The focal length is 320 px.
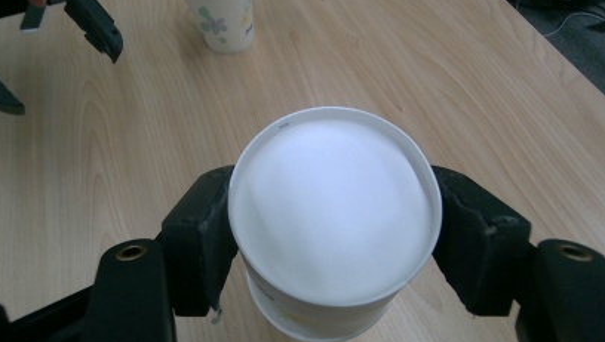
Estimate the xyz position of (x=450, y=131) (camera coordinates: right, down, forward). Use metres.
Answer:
(0.135, -0.037, 0.295)

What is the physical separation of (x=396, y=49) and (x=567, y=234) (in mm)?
228

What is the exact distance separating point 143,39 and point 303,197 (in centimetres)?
36.8

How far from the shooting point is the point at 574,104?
0.996 ft

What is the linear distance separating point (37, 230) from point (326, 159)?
29.5 cm

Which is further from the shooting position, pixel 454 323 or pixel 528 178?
pixel 528 178

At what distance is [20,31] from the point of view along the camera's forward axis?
0.372m

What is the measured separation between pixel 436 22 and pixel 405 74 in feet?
0.287

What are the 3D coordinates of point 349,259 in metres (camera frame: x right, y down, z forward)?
(0.011, 0.020, 0.073)

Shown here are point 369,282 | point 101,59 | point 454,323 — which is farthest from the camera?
point 101,59

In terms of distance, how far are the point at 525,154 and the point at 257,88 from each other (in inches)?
10.06

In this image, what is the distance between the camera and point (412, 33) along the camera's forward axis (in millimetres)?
352

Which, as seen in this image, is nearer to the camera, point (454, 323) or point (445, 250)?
point (445, 250)

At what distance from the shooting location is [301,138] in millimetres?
88

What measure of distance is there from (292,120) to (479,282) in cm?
5.9

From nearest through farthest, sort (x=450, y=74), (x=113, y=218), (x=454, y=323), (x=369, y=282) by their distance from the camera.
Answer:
(x=369, y=282)
(x=454, y=323)
(x=113, y=218)
(x=450, y=74)

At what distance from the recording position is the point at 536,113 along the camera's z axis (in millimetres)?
301

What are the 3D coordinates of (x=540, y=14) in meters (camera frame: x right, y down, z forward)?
(0.958, -0.633, 1.287)

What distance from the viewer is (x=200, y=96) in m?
0.322

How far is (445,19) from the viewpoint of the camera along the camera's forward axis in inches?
14.15

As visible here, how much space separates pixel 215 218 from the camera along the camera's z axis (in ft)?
0.241

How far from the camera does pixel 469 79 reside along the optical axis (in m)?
0.321
